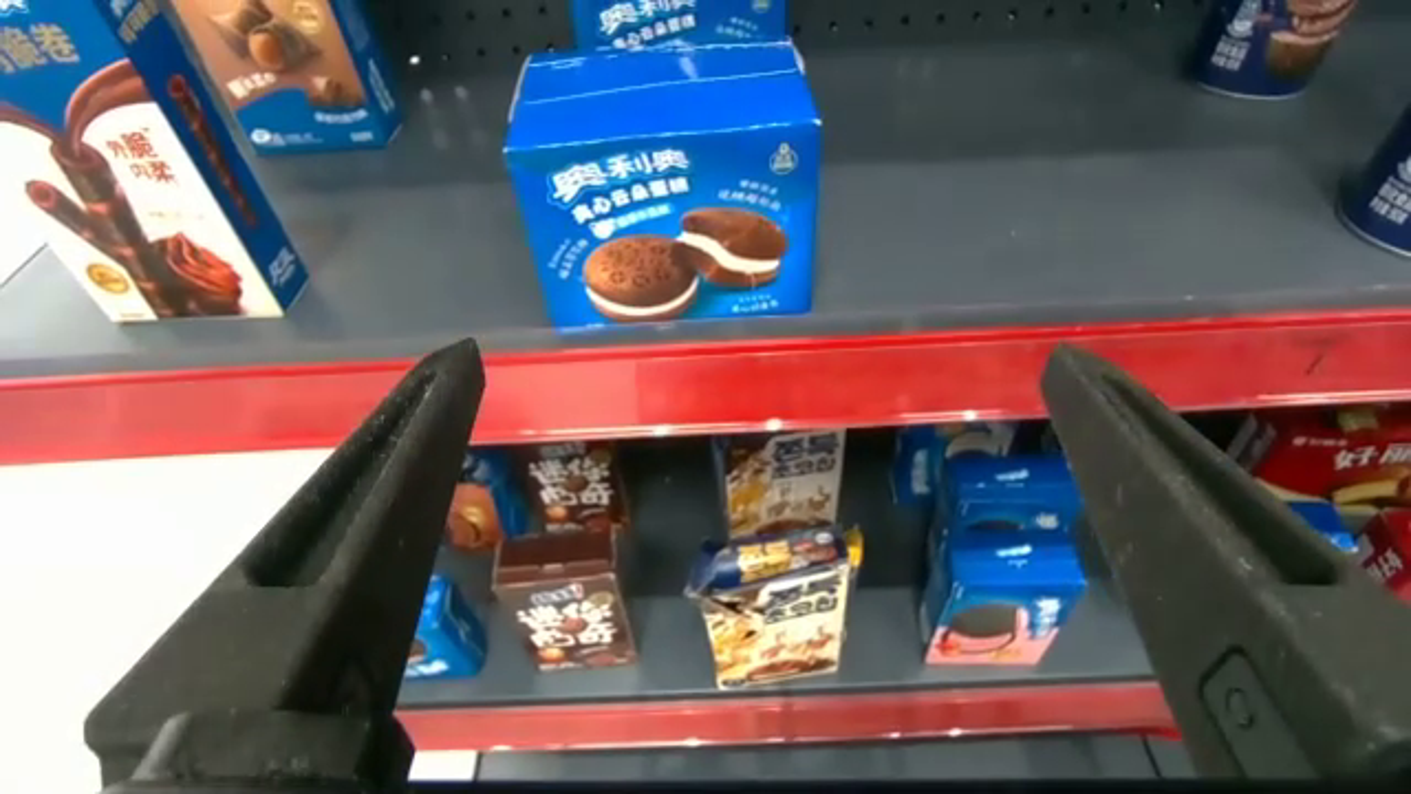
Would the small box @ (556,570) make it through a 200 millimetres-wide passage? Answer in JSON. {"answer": true}
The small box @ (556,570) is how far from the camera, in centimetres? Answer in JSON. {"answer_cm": 57.6}
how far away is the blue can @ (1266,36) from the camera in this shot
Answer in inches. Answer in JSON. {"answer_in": 15.9}
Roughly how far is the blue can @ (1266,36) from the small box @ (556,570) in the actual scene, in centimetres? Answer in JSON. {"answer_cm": 57.6}
